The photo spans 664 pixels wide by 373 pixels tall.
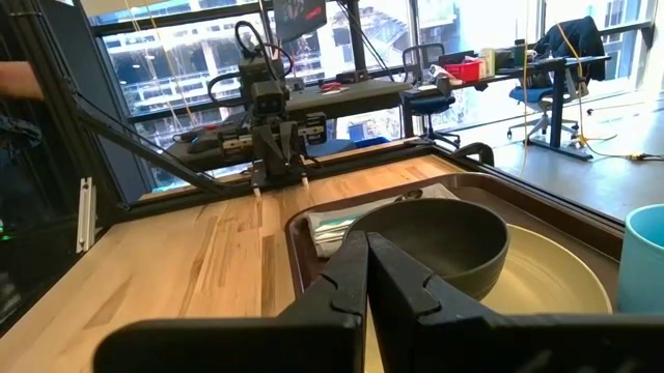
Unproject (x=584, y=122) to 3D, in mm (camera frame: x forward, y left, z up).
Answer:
(3624, -2658, 714)

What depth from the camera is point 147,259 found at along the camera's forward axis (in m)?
0.539

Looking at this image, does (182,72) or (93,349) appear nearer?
(93,349)

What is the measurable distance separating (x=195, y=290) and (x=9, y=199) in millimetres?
712

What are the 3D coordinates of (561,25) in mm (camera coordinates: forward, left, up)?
(2989, -1989, 1462)

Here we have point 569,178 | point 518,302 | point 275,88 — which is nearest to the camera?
point 518,302

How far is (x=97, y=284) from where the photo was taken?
1.613ft

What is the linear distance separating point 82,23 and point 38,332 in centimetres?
323.0

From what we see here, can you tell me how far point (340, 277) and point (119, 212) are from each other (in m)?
0.793

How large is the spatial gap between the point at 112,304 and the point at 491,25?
409.5 cm

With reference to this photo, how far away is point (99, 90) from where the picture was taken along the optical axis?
2750 mm

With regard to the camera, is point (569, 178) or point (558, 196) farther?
point (569, 178)

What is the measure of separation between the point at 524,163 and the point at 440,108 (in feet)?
2.932

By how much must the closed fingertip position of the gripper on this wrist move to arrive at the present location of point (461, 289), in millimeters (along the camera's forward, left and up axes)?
(143, -81, -57)

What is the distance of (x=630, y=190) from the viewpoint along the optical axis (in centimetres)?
222.8

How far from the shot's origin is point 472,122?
3.775 metres

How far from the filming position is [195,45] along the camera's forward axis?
3295 millimetres

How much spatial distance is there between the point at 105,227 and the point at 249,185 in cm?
31.1

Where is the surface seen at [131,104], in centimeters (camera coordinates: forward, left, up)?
(339.3, 210.9, 85.7)

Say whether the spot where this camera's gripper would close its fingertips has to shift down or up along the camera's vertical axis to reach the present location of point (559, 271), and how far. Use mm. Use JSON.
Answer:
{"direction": "down", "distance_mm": 60}

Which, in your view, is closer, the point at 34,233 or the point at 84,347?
the point at 84,347

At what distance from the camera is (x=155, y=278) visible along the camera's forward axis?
480 millimetres

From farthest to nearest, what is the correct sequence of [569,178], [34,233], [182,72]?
1. [182,72]
2. [569,178]
3. [34,233]

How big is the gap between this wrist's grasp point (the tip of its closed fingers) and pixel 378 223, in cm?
25.1

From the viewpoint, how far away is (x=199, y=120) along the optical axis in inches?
138.84

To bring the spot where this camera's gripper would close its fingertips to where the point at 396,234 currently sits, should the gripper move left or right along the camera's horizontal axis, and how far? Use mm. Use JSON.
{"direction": "right", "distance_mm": 51}

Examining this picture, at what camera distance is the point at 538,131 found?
136.73 inches
